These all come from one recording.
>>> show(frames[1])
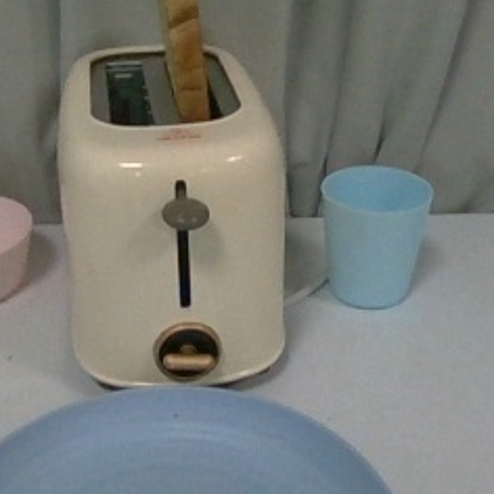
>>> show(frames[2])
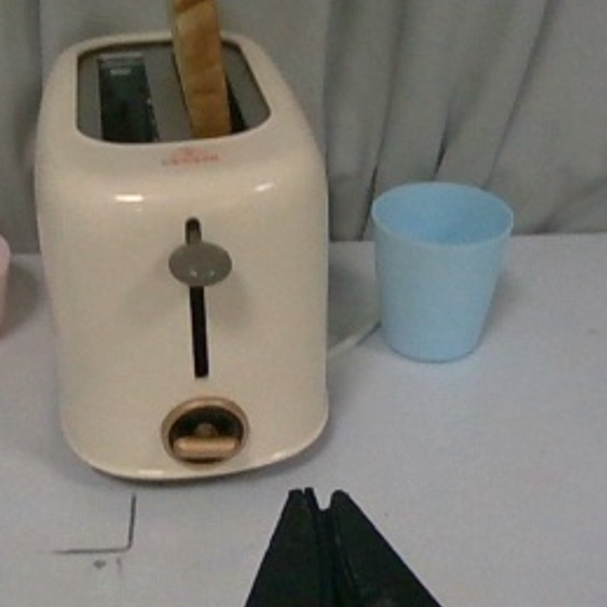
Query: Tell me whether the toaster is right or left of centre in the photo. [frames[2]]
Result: left
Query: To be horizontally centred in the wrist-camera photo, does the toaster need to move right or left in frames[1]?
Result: right
